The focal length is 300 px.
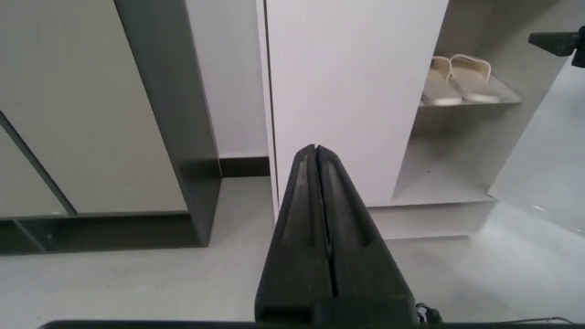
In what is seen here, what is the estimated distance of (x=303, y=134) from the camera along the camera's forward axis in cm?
56.3

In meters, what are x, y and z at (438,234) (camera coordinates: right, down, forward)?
(0.383, 0.172, 0.776)

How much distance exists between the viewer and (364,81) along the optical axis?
49.9cm

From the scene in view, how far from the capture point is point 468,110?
0.784m

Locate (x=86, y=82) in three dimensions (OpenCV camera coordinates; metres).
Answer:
(-0.334, -0.139, 0.480)

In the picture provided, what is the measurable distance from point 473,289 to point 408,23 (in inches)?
24.29

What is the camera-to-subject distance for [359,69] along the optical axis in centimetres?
48.6

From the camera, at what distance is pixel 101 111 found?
514 mm

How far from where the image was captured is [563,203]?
595 mm

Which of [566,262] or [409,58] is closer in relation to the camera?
[409,58]

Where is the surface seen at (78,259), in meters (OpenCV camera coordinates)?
(-0.554, 0.235, 0.766)

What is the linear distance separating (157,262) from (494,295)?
2.673ft

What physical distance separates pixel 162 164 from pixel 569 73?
29.61 inches

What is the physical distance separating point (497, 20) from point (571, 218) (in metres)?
0.461

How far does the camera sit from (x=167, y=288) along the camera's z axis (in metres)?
0.703

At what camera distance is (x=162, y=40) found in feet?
1.787

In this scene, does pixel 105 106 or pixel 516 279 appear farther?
pixel 516 279

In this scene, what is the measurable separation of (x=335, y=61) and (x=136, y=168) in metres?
0.437

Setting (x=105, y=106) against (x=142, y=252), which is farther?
(x=142, y=252)

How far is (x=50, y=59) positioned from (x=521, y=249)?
1094 millimetres

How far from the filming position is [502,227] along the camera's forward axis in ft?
2.724
